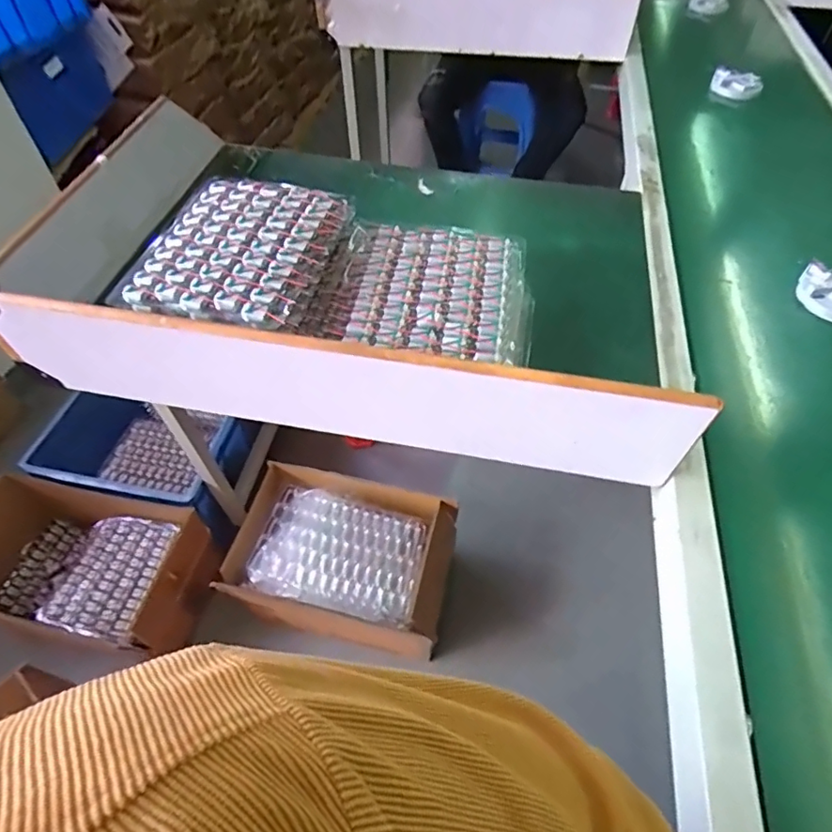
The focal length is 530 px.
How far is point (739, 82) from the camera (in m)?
1.183
